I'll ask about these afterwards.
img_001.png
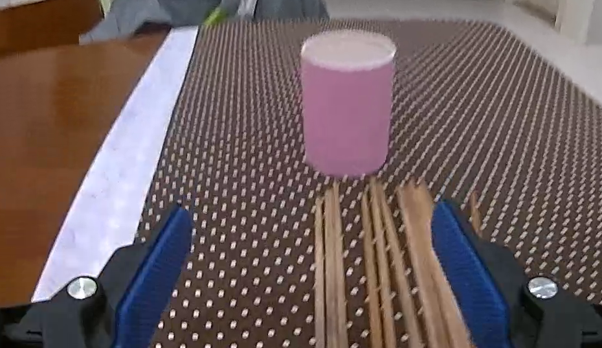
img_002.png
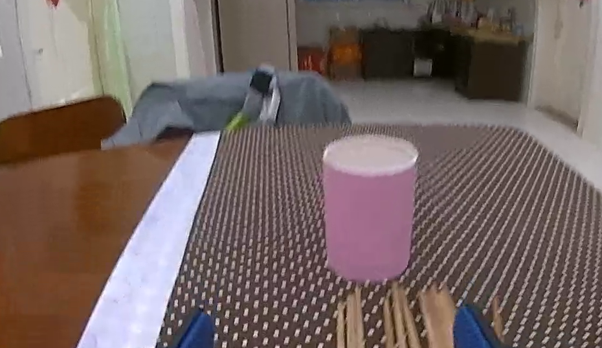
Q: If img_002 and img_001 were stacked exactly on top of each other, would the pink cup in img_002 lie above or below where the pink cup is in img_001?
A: below
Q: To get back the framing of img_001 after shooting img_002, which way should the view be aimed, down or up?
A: down
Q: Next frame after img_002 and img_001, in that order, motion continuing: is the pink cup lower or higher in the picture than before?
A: higher
